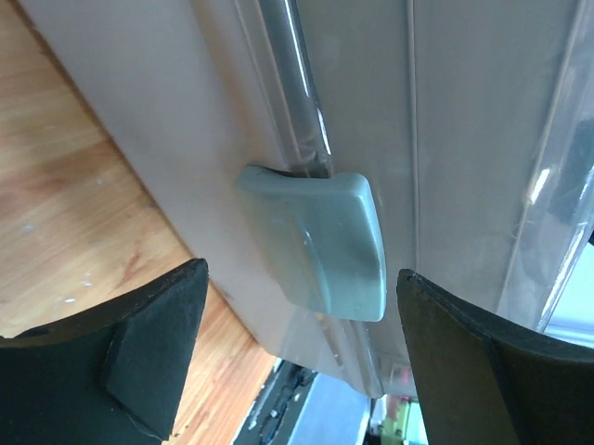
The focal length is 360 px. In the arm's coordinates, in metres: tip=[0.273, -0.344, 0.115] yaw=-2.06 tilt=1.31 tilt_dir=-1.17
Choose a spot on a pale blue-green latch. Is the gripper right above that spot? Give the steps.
Pale blue-green latch: at (316, 226)
Going straight down, the gripper lands at: (115, 253)
Gap right in the image: about -0.004 m
Gap up in the image: about 0.018 m
Image right, in the arm's axes = (cos(yaw), sin(yaw)) = (cos(-2.06), sin(-2.06)) = (-0.470, -0.883)
Image up, in the arm's axes = (-sin(yaw), cos(yaw)) = (0.883, -0.470)
Move = gap right * image right + gap up * image up = -0.004 * (-0.470, -0.883) + 0.018 * (0.883, -0.470) = (0.018, -0.005) m
New position = tip + move = (0.273, -0.344) + (0.018, -0.005) = (0.291, -0.349) m
Length of the move = sqrt(0.018^2 + (-0.005)^2) = 0.019 m
Lined up (within 0.02 m)? 0.019 < 0.02, so yes
